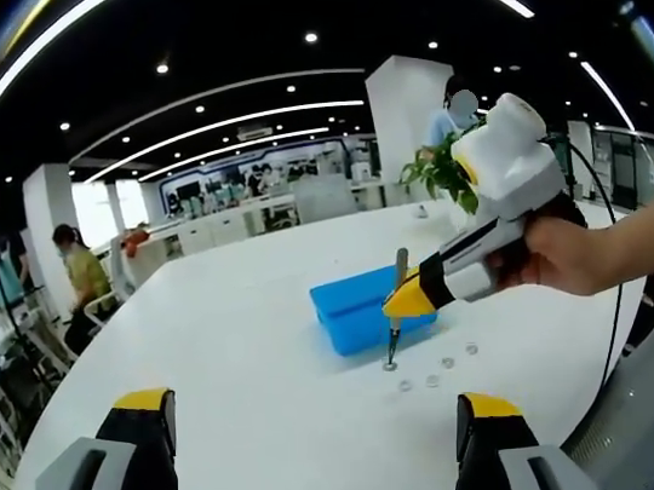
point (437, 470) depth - 13.4 cm.
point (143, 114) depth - 275.9 cm.
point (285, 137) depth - 506.2 cm.
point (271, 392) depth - 26.0 cm.
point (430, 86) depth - 274.0 cm.
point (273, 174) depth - 501.9 cm.
